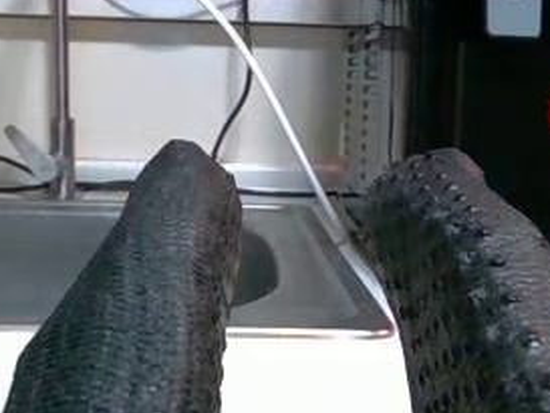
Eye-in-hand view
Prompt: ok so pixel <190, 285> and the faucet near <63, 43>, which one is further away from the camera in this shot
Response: The faucet near <63, 43>.

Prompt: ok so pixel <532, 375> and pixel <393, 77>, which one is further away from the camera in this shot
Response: Pixel <393, 77>.

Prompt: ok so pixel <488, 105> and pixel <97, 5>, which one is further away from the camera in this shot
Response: Pixel <97, 5>.

